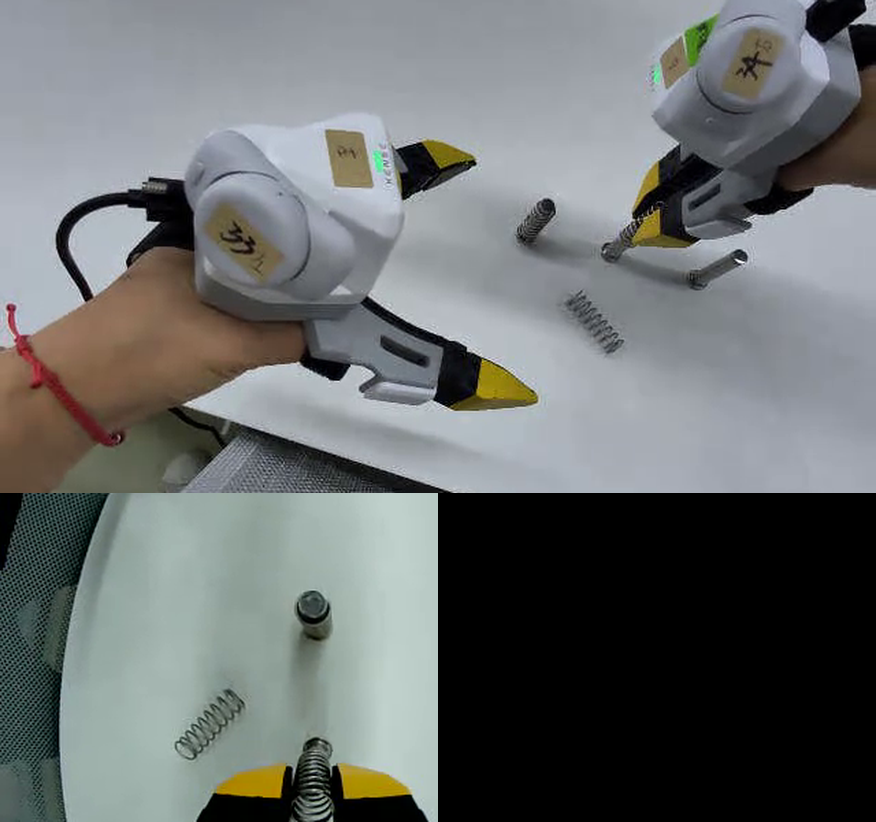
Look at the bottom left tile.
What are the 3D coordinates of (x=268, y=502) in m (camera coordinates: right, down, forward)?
(0.030, -0.106, 0.187)

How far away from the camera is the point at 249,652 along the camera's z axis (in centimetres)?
18.3

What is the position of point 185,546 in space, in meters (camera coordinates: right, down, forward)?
(-0.027, -0.076, 0.205)

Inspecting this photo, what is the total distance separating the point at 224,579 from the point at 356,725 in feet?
0.399

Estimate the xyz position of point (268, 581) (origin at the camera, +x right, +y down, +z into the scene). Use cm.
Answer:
(3.0, -4.7, 18.2)

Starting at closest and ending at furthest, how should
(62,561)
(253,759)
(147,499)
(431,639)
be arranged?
1. (431,639)
2. (253,759)
3. (147,499)
4. (62,561)

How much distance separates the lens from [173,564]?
208 mm

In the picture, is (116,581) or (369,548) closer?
(369,548)

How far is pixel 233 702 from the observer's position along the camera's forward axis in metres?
0.181

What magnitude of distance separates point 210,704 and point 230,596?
0.224 feet

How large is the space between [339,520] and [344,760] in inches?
5.94

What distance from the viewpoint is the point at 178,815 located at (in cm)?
19.5

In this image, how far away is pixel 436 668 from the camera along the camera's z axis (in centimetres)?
14.3

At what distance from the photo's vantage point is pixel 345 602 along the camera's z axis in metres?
0.165

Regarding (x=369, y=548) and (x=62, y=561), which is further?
(x=62, y=561)

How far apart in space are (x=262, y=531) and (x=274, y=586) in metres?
0.041

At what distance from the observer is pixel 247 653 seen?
184 millimetres

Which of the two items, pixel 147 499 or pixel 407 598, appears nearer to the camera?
pixel 407 598

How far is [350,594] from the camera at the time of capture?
0.537ft

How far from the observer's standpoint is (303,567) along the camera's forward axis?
17.5 centimetres

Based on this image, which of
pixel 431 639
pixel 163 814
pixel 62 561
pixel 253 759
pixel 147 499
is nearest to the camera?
pixel 431 639

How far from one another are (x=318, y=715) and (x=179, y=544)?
0.487 ft

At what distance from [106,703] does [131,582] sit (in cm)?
9.0
